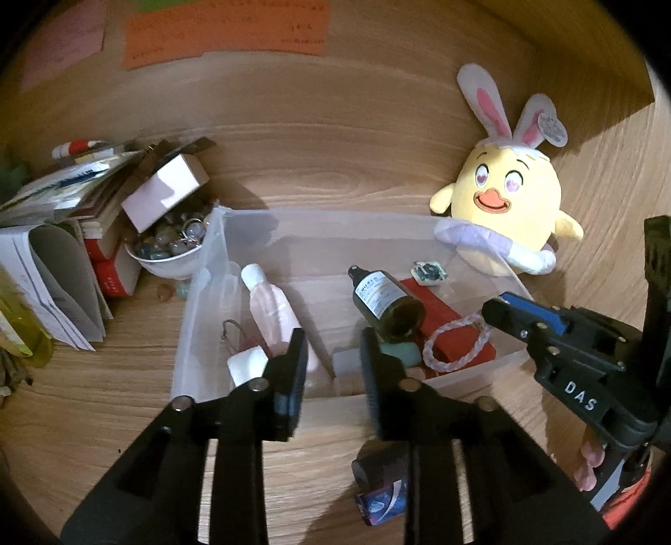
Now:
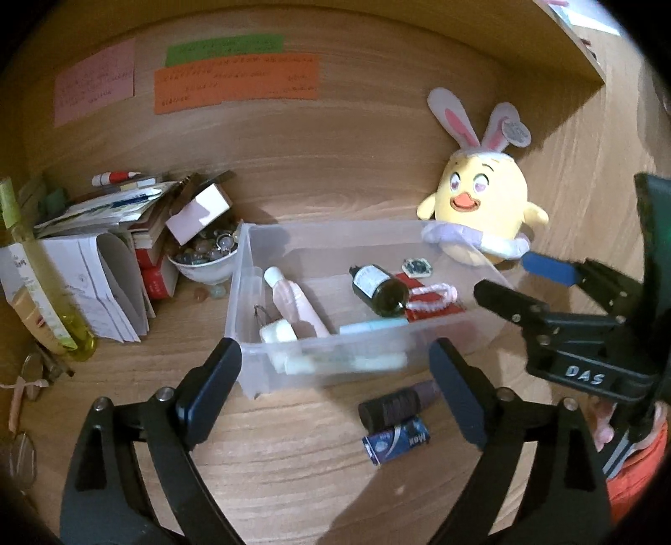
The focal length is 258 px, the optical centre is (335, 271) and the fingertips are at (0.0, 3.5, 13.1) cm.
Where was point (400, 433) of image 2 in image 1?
[400, 493]
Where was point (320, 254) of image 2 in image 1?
[313, 246]
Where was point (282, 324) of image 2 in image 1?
[256, 355]
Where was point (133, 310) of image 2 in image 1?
[84, 313]
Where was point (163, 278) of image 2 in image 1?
[119, 274]
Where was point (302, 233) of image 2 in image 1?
[292, 220]
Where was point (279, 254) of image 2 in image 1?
[262, 243]
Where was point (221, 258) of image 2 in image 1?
[186, 253]
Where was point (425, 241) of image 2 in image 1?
[438, 240]
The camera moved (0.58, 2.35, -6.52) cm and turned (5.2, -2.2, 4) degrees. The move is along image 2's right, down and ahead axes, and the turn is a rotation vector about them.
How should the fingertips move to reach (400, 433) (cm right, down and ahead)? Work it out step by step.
Same point in image 1: (400, 493)
Lens distortion: too large to triangulate
Depth ≈ 16.8 cm
Right of the camera ≈ 5.1 cm
Down from the camera ≈ 12.7 cm
From the fingertips = (right, down, depth) - fingertips = (5.1, 12.7, 16.8) - (0.0, 3.5, 13.1) = (5.1, 9.2, 3.7) cm
Between the fingers? no
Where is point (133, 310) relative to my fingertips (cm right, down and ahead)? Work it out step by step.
Same point in image 1: (84, 313)
Lens distortion: too large to triangulate
Depth ≈ 20.5 cm
Right of the camera ≈ -20.9 cm
Down from the camera ≈ 4.0 cm
From the fingertips = (right, down, depth) - fingertips = (-20.9, 4.0, 20.5) - (0.0, 3.5, 13.1) = (-20.9, 0.5, 7.4) cm
Between the fingers? no
